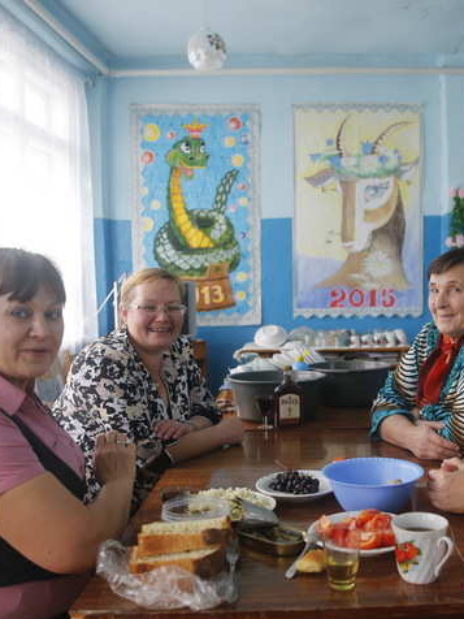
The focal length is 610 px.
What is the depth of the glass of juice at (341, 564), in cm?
97.0
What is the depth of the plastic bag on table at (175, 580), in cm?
94.5
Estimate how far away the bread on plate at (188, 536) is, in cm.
101.4
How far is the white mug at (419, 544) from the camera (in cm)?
97.9
